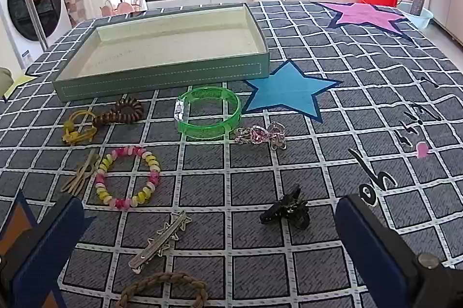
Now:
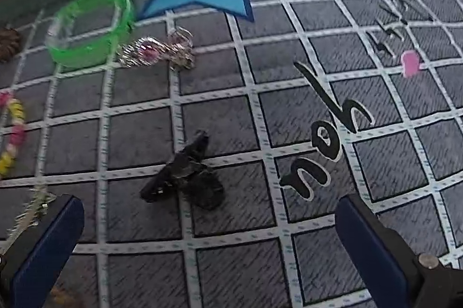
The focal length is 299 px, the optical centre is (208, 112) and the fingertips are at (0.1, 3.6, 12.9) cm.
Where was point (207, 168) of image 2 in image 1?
[303, 204]
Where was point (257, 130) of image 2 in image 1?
[327, 188]
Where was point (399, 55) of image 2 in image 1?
[415, 145]
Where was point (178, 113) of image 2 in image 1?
[278, 175]
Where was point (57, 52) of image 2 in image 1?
[183, 126]
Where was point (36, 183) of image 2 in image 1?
[172, 211]
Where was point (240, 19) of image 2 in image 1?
[313, 119]
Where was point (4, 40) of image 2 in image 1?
[127, 107]
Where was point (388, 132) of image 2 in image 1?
[405, 191]
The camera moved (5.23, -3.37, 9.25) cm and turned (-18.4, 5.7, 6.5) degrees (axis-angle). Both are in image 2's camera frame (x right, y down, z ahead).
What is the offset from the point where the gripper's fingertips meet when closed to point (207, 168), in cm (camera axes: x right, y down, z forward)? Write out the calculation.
Match in image 1: (303, 204)
Lens distortion: too large to triangulate
Estimated depth ~ 13.1 cm
Right of the camera = (x - centre x) * depth / focal length = (207 - 208) * 13.1 / 299 = 0.0 cm
Down from the camera = (y - centre y) * depth / focal length = (168 - 112) * 13.1 / 299 = 2.5 cm
Offset = (right, down, depth) - fingertips = (0.0, 2.5, 13.1) - (0.1, 3.6, 12.9) = (-0.1, -1.1, 0.2) cm
Would the fingertips close on that exact spot? maybe
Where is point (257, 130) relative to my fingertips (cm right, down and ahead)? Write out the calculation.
Match in image 1: (327, 188)
Lens distortion: too large to triangulate
Estimated depth ~ 15.2 cm
Right of the camera = (x - centre x) * depth / focal length = (257 - 208) * 15.2 / 299 = 2.5 cm
Down from the camera = (y - centre y) * depth / focal length = (130 - 112) * 15.2 / 299 = 0.9 cm
Offset = (right, down, depth) - fingertips = (2.5, 0.9, 15.2) - (0.1, 3.6, 12.9) = (2.4, -2.7, 2.3) cm
Would the fingertips close on that exact spot? no
